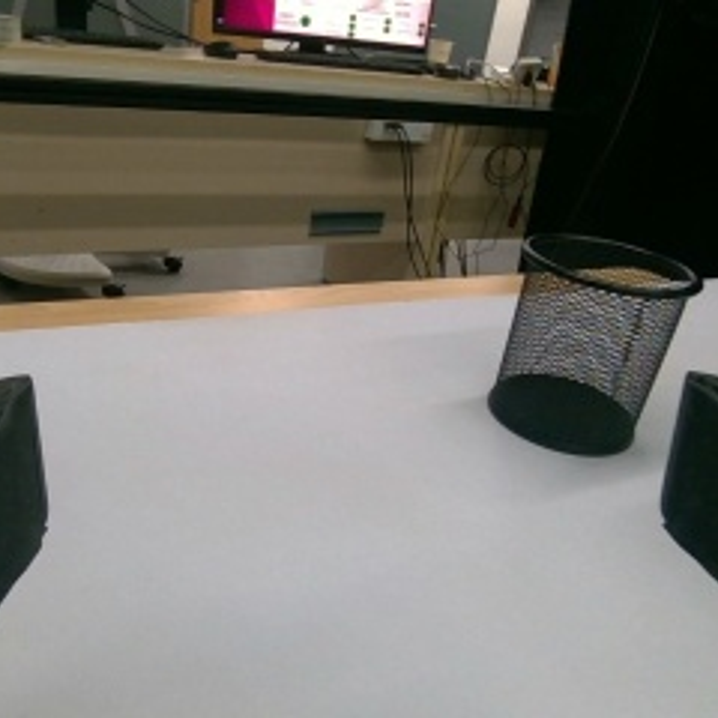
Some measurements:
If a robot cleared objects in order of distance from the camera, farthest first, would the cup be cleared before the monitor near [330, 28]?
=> No
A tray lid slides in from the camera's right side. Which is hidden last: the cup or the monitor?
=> The monitor
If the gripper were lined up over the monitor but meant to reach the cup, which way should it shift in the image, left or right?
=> Right
